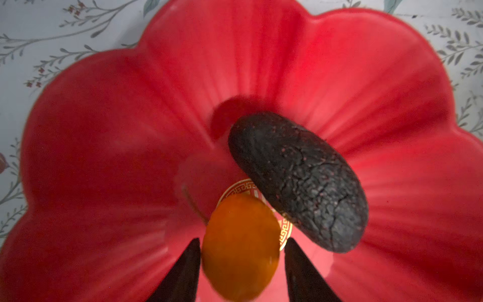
If the image were rotated a full 360 degrees, which side would the fruit bowl seen at (129, 122) be on, left or right?
left
Turning the picture 90 degrees anticlockwise into portrait, which half would hold the fruit bowl seen at (129, 122), the top or bottom?
bottom
Suppose the image is rotated 180 degrees. Which of the orange round fruit seen at (240, 249) or the avocado seen at (304, 177) would end up nearer the bottom edge?
the avocado
